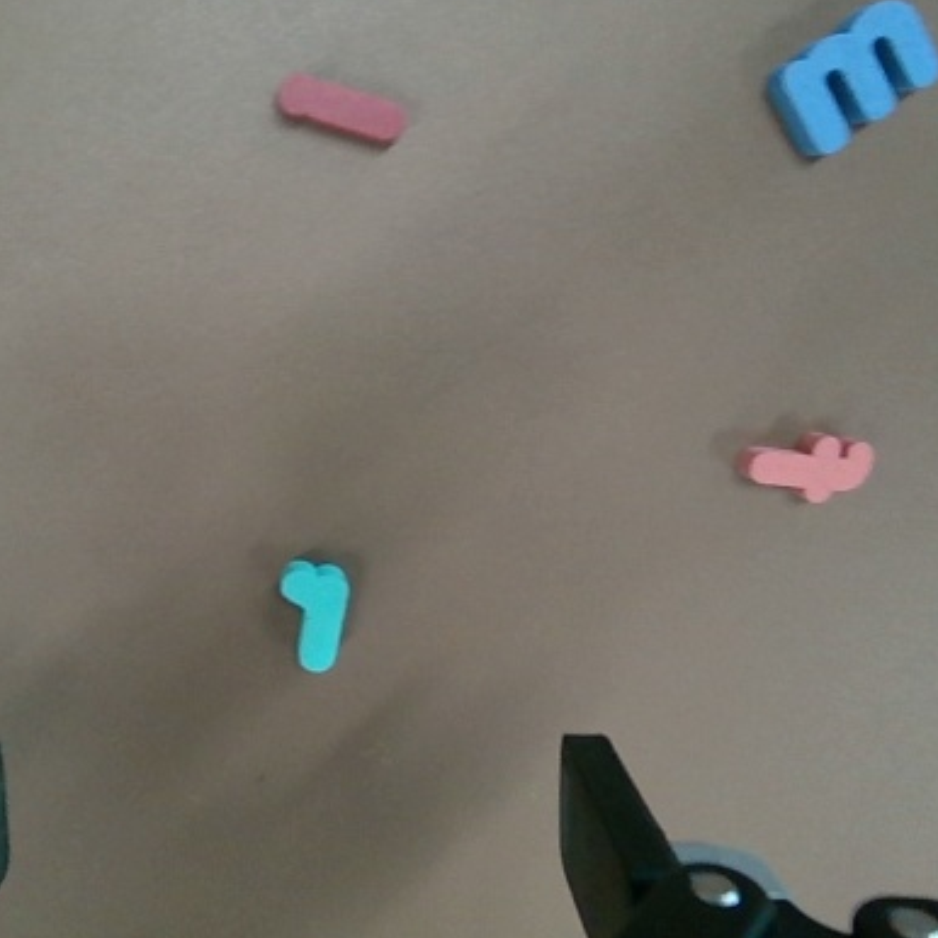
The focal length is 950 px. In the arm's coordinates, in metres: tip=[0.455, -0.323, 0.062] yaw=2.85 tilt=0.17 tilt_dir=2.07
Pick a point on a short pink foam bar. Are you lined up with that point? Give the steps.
Short pink foam bar: pixel (309, 100)
Spot straight below the gripper: (271, 597)
Offset right in the picture ≈ 0.012 m
Offset up in the picture ≈ 0.117 m
Picture right, in the arm's axes = (cos(yaw), sin(yaw)) = (cos(2.85), sin(2.85)) = (-0.958, 0.287)
Picture up, in the arm's axes = (-sin(yaw), cos(yaw)) = (-0.287, -0.958)
Move = offset right · picture right + offset up · picture up = 0.012 · (-0.958, 0.287) + 0.117 · (-0.287, -0.958) = (-0.045, -0.109) m
Target = tip + move = (0.455, -0.323) + (-0.045, -0.109) = (0.410, -0.432) m
Length of the move = √((-0.045)² + (-0.109)²) = 0.118 m
Lined up (within 0.02 m)? 0.118 ≥ 0.02, so no
